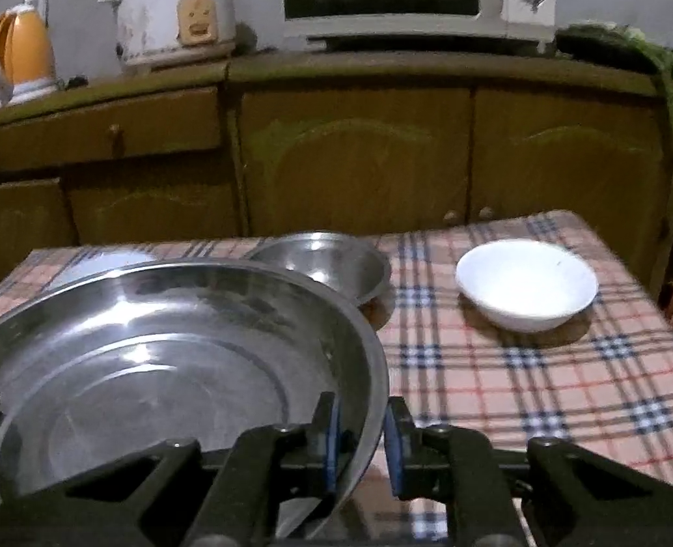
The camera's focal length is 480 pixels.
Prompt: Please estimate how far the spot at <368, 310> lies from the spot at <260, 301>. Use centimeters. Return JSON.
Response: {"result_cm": 31}

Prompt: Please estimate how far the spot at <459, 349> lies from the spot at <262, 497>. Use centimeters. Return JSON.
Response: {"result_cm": 41}

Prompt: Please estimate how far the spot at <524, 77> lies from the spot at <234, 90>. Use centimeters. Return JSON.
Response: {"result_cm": 45}

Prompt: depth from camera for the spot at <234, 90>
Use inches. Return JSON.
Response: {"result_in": 28}

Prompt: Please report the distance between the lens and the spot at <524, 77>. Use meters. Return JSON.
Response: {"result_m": 0.65}

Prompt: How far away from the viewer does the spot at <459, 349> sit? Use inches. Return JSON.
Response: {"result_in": 18}

